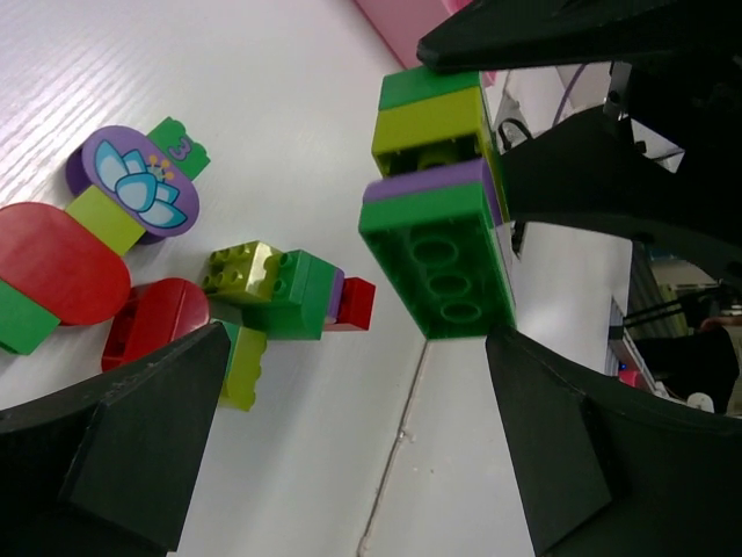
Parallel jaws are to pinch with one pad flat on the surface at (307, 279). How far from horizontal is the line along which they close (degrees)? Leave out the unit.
89
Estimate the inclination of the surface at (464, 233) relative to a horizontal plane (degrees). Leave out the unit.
80
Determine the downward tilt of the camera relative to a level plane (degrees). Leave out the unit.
43
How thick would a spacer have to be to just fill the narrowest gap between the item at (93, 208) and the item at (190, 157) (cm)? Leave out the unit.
4.0
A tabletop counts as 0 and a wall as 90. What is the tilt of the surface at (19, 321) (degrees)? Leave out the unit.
1
